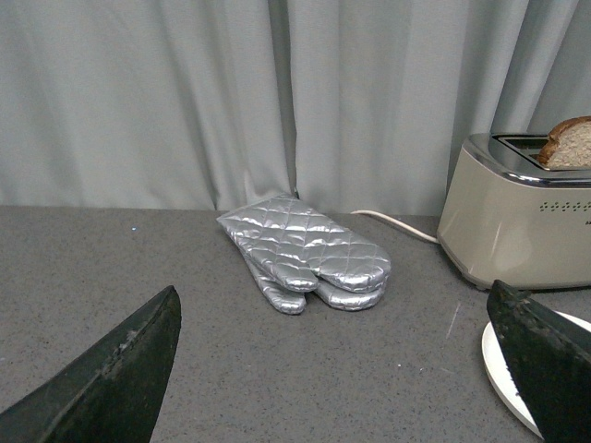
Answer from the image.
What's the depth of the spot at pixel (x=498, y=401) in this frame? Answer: The spot at pixel (x=498, y=401) sits about 0.377 m away.
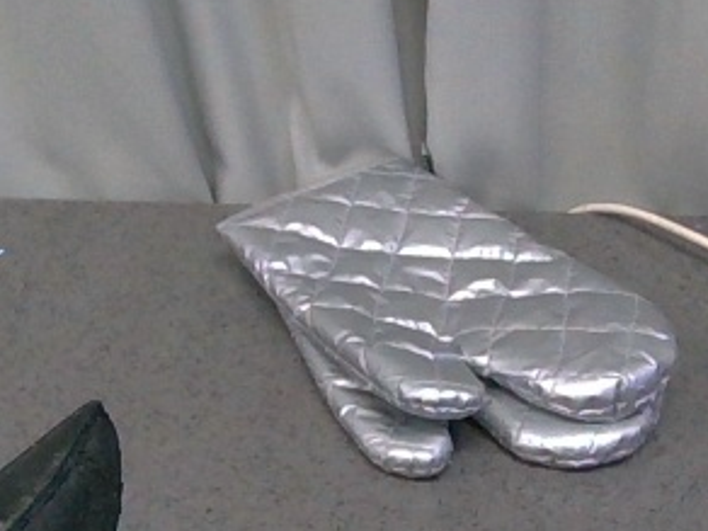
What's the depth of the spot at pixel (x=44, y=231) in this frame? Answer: The spot at pixel (x=44, y=231) sits about 0.667 m away.
